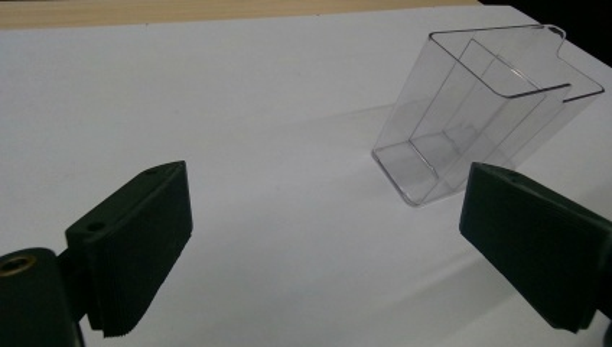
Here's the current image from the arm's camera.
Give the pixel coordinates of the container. column 477, row 114
